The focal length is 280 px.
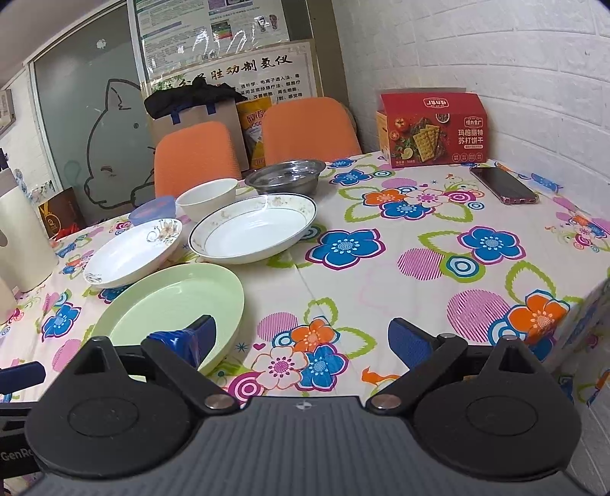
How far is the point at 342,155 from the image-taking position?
42.84 inches

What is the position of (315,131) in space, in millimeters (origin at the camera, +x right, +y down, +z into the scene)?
(37, -467, 1065)

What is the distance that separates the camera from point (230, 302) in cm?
28.6

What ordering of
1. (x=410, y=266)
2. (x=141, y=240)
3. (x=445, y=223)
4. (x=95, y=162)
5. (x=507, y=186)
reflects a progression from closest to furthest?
(x=410, y=266), (x=445, y=223), (x=507, y=186), (x=141, y=240), (x=95, y=162)

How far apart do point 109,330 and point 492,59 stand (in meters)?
0.81

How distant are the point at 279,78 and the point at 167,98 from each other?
59.8cm

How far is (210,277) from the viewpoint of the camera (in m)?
0.32

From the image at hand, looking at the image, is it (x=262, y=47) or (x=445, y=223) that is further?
(x=262, y=47)

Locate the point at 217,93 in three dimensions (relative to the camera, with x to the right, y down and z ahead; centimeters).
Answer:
(-42.1, -74.5, 117.1)

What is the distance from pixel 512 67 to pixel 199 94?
4.187ft

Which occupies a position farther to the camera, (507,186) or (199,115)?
(199,115)

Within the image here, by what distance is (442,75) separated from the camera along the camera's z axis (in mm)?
601

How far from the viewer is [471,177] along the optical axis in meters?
0.47

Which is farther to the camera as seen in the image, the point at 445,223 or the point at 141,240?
the point at 141,240

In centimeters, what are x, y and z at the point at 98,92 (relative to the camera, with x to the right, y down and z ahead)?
(-124.8, -94.4, 117.3)

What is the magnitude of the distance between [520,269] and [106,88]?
195.5 cm

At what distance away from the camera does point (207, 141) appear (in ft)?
3.29

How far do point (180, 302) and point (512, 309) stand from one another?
34.2 cm

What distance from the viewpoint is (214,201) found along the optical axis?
44.3 centimetres

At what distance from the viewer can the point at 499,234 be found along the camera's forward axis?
300mm

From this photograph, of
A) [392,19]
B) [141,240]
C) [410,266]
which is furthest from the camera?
[392,19]

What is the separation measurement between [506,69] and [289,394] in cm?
66.1

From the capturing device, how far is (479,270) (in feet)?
0.84
